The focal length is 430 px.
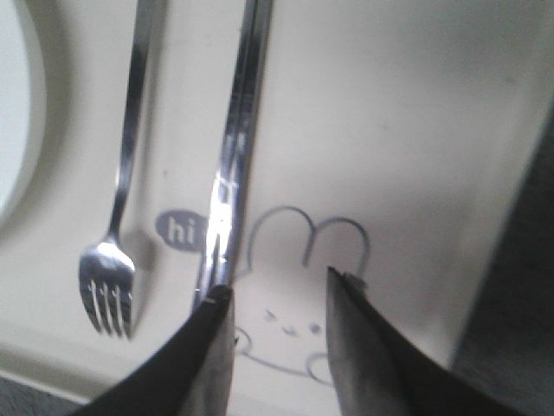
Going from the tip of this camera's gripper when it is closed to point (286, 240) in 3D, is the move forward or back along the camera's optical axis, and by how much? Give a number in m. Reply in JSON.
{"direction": "forward", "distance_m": 0.055}

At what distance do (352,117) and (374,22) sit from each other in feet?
0.111

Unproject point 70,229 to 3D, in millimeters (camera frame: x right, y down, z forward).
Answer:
(-89, 14, 188)

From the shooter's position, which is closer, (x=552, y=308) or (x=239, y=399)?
(x=552, y=308)

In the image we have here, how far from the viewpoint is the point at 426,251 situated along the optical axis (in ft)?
0.534

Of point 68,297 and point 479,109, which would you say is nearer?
point 479,109

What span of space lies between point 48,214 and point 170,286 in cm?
6.3

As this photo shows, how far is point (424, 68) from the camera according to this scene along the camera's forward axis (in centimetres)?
15.3

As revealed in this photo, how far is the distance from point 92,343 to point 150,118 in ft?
0.345

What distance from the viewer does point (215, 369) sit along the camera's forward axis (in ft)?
0.288

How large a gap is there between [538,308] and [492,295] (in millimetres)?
17

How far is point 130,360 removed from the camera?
7.57 inches

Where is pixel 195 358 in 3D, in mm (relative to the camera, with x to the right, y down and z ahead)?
(-14, 29, 78)

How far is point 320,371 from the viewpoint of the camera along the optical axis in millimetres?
177

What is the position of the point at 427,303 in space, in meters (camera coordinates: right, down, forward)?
(0.059, 0.041, 0.165)

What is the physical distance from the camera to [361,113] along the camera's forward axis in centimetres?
16.0

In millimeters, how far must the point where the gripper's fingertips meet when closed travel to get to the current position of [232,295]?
16

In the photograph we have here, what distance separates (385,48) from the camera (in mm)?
155

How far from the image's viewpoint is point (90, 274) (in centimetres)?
17.3

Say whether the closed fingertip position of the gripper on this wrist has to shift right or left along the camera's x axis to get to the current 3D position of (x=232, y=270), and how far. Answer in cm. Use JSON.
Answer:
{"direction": "left", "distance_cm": 2.0}

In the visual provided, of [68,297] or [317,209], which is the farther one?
[68,297]

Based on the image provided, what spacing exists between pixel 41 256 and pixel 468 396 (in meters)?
0.185

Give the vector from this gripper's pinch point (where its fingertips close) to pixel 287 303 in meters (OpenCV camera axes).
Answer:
(0.003, 0.012, 0.059)

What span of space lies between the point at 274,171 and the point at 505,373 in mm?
118

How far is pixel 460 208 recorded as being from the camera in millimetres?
158
